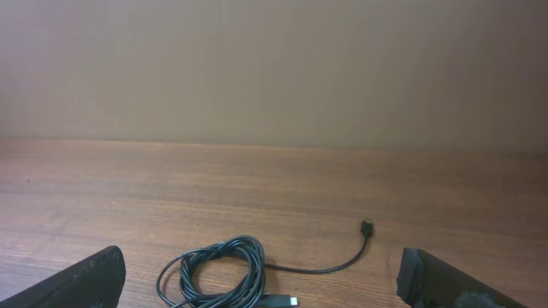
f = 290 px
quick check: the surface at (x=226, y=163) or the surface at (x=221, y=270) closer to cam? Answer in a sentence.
It's the surface at (x=221, y=270).
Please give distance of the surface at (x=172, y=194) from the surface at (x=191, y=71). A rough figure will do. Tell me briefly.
About 28 cm, straight-line.
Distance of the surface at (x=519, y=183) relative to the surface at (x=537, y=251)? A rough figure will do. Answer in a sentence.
It's about 17 cm.
